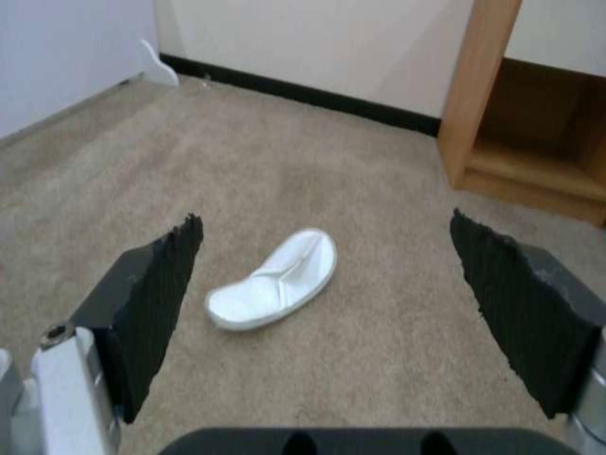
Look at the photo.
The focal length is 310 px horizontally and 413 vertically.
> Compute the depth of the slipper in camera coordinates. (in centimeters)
52.4
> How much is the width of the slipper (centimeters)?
9.2
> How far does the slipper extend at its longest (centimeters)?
25.1
